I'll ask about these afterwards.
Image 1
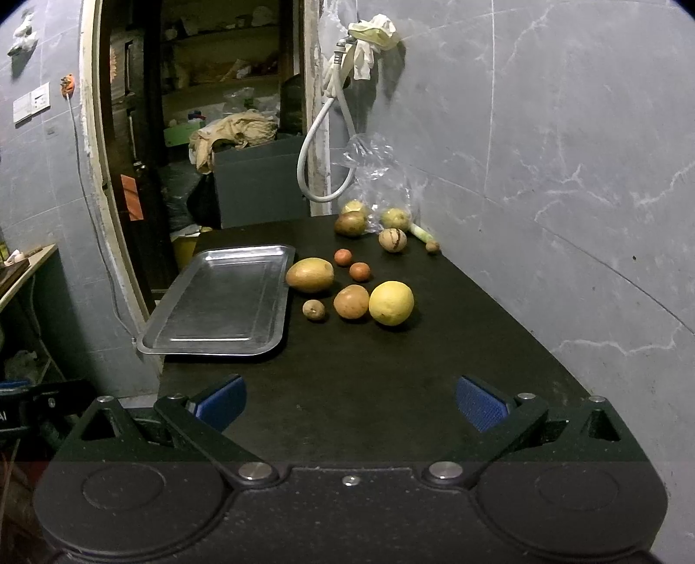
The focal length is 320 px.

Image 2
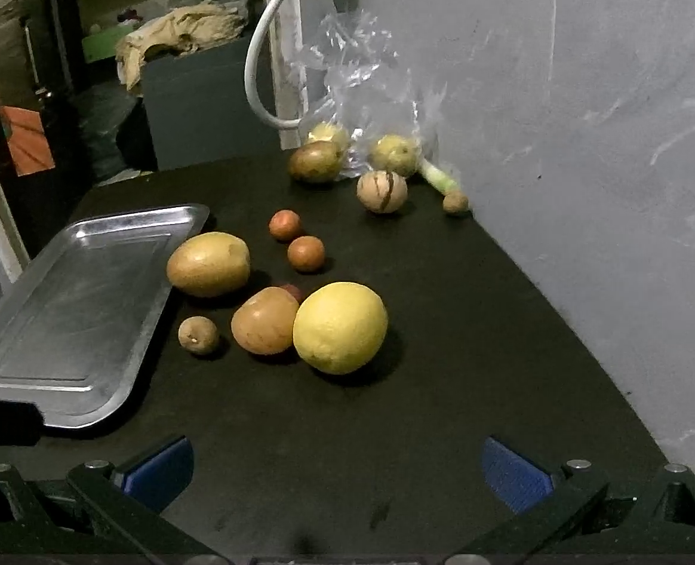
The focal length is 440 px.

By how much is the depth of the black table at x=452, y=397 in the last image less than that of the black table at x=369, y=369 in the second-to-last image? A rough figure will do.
4 inches
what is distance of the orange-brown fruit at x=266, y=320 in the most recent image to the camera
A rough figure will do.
11 inches
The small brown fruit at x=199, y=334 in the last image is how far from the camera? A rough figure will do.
12 inches
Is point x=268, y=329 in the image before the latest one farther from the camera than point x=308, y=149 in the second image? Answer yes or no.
No
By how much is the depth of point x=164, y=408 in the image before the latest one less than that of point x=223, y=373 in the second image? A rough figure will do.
9 inches
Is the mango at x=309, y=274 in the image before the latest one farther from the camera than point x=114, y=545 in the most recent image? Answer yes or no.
Yes
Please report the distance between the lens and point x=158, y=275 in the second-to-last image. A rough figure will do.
68 inches
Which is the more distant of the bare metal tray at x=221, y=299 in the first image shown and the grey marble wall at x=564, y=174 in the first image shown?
The bare metal tray
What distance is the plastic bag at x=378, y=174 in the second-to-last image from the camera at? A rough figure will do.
25 inches
